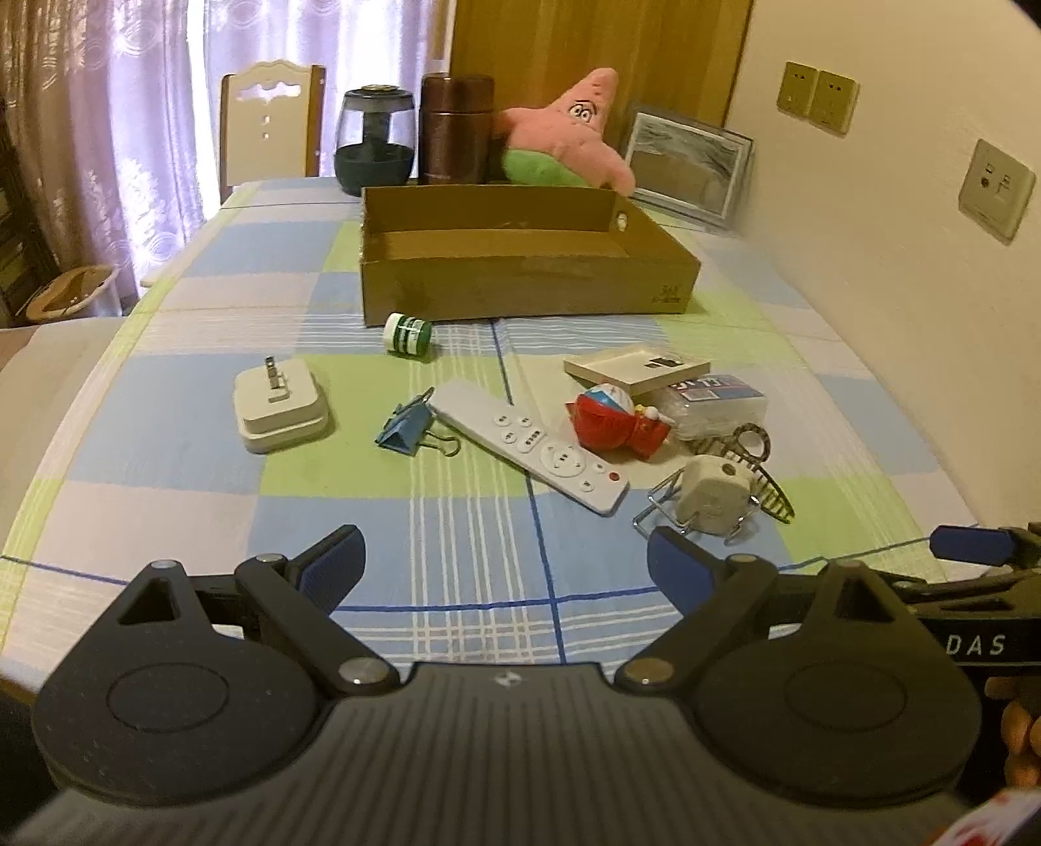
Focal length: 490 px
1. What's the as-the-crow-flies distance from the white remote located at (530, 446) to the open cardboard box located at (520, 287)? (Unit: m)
0.173 m
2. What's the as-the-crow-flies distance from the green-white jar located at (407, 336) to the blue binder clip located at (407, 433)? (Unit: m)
0.097 m
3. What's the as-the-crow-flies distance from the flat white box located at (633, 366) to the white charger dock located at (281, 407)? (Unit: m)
0.278 m
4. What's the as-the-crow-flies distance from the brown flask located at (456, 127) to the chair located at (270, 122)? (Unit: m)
0.854 m
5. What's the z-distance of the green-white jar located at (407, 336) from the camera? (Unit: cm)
37.7 cm
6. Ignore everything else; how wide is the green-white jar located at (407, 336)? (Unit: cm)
4.0 cm
